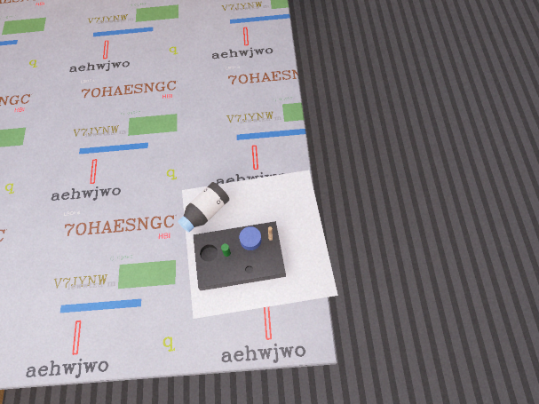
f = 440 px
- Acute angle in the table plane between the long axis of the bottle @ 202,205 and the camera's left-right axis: 48 degrees
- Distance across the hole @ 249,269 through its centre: 1.4 centimeters
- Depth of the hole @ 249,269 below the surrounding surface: 0.7 centimeters
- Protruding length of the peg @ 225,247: 3.1 centimeters
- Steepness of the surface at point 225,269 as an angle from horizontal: 0 degrees
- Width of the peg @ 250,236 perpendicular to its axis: 3.9 centimeters
